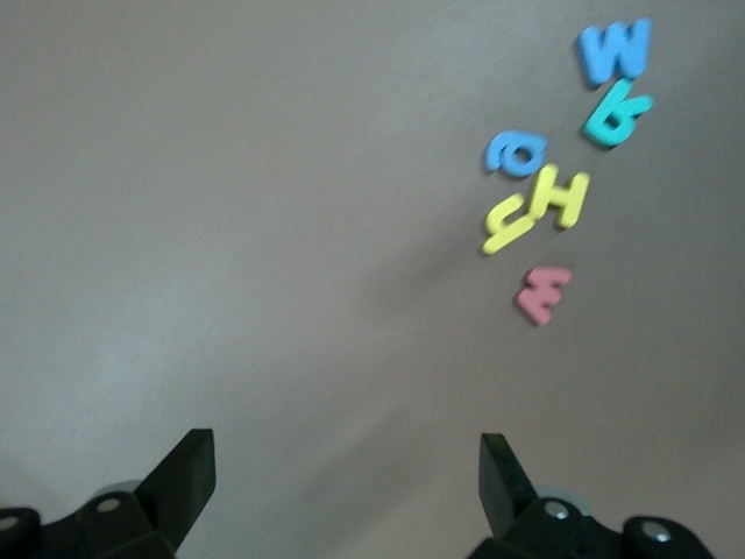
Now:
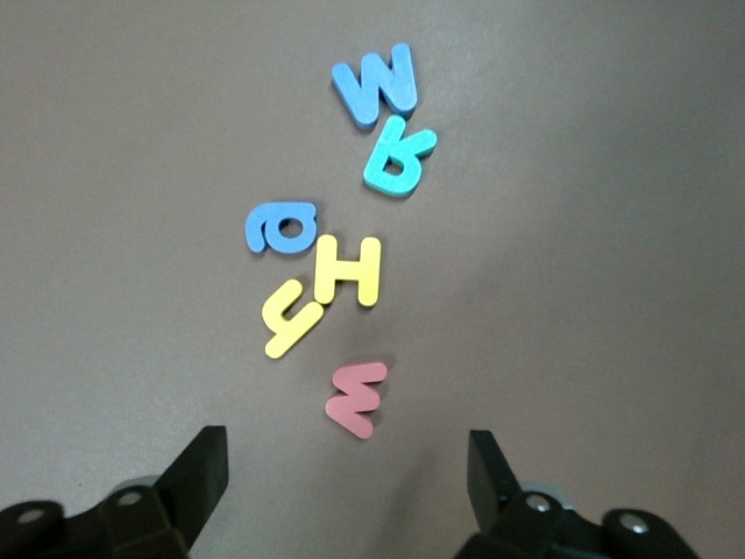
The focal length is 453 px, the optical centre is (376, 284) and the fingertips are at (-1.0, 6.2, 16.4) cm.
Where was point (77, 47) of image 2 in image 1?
out of view
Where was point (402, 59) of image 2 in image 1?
[641, 32]
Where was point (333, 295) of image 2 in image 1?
[544, 212]
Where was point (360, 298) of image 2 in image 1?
[563, 219]
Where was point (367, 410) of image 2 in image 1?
[548, 304]
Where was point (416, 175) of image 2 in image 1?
[628, 131]
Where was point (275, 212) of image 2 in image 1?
[514, 140]
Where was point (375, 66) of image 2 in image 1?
[618, 35]
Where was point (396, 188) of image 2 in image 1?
[609, 139]
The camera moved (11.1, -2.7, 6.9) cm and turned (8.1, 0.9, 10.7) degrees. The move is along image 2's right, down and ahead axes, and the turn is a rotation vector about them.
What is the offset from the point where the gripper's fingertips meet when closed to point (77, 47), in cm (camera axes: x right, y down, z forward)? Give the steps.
Same point in image 1: out of view, so can't triangulate
Estimated depth ≈ 21.8 cm
Right of the camera ≈ -14.6 cm
Down from the camera ≈ -11.6 cm
Offset = (right, down, depth) - fingertips = (-14.6, -11.6, 21.8) - (-1.0, 6.2, 16.4) = (-13.6, -17.8, 5.4) cm
Between the fingers? no
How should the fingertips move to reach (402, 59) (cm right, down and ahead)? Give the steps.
Same point in image 1: (641, 32)
Lens distortion: small
With the camera's turn undone = (641, 32) rotated by (-8.1, -0.9, -10.7) degrees = (572, 72)
Disparity in x = 572 - 402 = 170 px
Pixels from centre = 572 - 376 = 196 px
Depth = (focal length × move right - pixels from centre × move ahead) / disparity = (453 × 11.1 - 196 × 6.9) / 170 = (5028.3 - 1352.4) / 170 = 3675.9 / 170 = 21.6 cm
Right of the camera = (x - centre x) × depth / focal length = (402 - 376) × 21.6 / 453 = 1.2 cm
Down from the camera = (y - centre y) × depth / focal length = (59 - 284) × 21.6 / 453 = -10.7 cm
Offset = (right, down, depth) - fingertips = (1.2, -10.7, 21.6) - (-1.0, 6.2, 16.4) = (2.2, -16.9, 5.2) cm
Between the fingers? no
